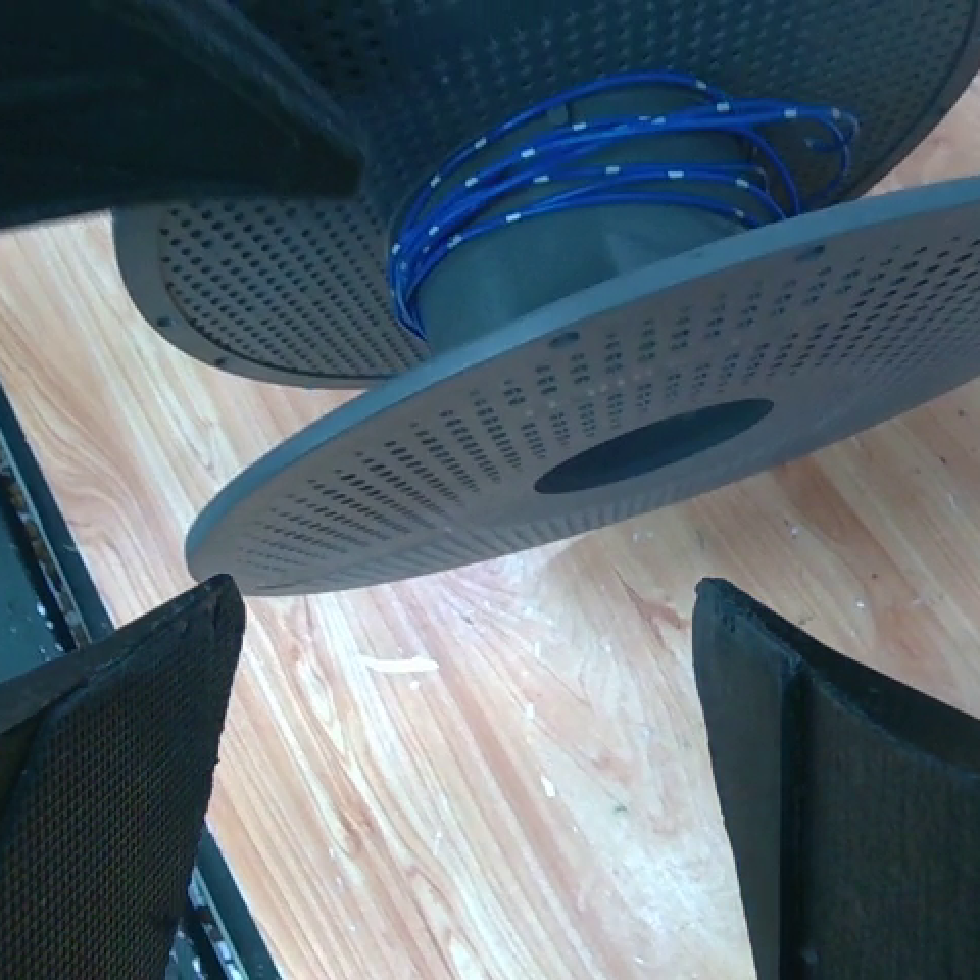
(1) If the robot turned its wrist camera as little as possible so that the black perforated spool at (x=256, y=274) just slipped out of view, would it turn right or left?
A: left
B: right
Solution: B
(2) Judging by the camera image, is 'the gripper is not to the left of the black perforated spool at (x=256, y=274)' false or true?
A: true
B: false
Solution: A
